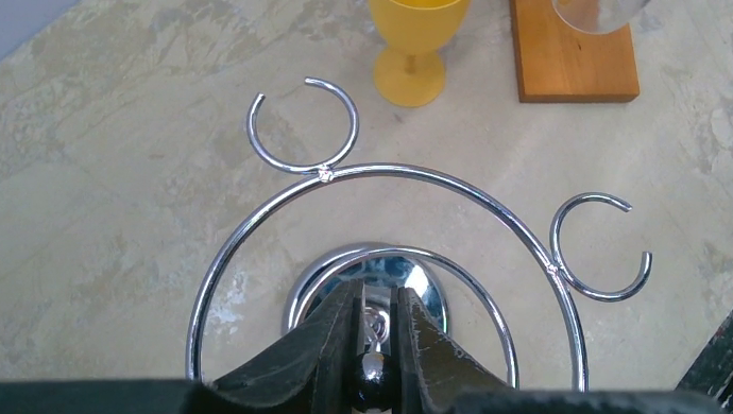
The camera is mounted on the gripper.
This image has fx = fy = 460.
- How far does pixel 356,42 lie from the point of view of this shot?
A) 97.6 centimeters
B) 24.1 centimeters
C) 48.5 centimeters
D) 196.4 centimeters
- C
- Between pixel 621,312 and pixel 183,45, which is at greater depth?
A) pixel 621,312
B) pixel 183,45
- B
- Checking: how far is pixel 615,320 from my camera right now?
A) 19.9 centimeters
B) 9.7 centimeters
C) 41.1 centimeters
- C
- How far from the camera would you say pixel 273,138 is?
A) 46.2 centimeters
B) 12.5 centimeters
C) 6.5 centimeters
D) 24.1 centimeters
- A
